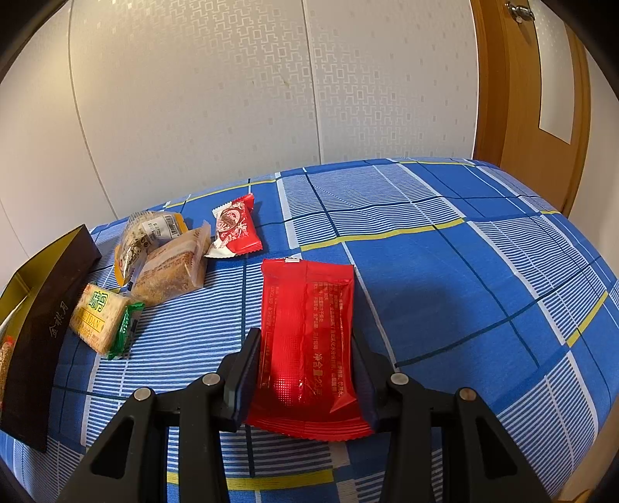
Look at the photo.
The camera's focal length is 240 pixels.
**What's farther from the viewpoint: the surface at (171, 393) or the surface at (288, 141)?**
The surface at (288, 141).

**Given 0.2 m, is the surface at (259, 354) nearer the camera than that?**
Yes.

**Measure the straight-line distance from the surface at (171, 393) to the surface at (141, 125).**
0.387 m.

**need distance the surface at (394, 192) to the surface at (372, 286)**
0.146 m.

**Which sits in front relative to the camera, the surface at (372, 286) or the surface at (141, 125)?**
The surface at (372, 286).

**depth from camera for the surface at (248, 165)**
0.349 m.

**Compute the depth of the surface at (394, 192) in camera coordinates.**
0.247 m.

